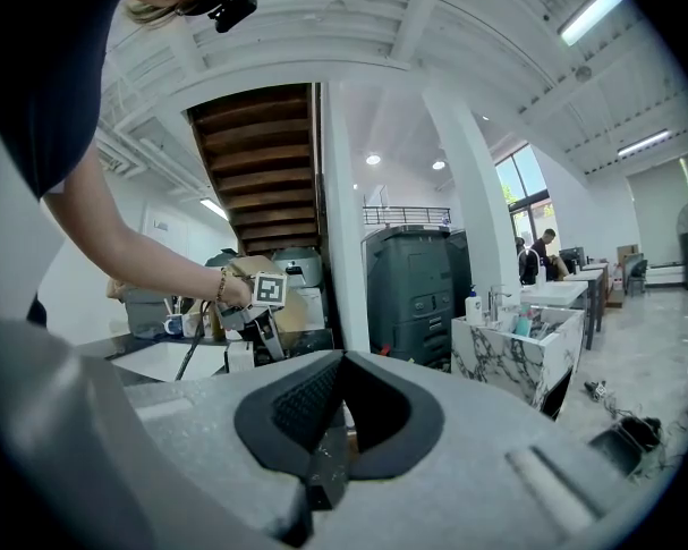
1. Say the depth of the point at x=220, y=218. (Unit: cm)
349.9 cm
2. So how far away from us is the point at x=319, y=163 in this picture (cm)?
194.4 cm
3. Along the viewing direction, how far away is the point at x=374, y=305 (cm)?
111.8 cm
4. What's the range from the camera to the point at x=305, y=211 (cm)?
222.5 cm
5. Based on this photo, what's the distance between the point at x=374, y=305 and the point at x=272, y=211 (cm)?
192.2 cm
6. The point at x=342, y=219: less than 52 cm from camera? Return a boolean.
false
